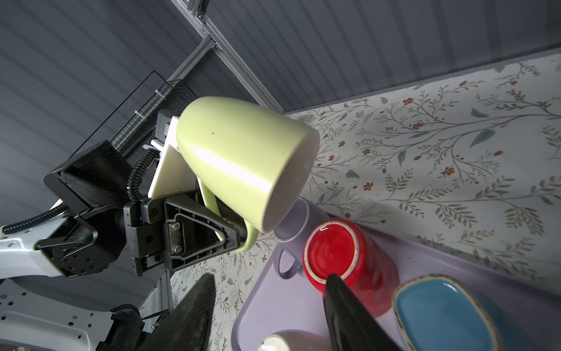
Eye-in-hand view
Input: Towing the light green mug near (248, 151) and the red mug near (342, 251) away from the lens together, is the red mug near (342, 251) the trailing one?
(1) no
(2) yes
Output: 1
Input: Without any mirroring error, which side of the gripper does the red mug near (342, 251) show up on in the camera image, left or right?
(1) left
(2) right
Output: 2
